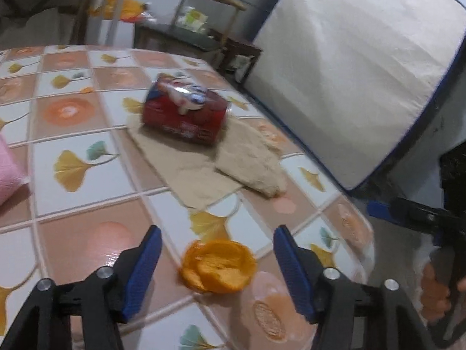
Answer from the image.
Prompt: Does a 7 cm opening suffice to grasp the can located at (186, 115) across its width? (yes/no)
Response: no

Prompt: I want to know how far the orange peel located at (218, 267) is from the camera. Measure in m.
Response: 0.150

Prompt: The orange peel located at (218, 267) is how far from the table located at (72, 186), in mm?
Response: 143

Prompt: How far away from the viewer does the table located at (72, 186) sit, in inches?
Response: 6.6

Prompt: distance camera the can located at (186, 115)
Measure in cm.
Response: 23.1

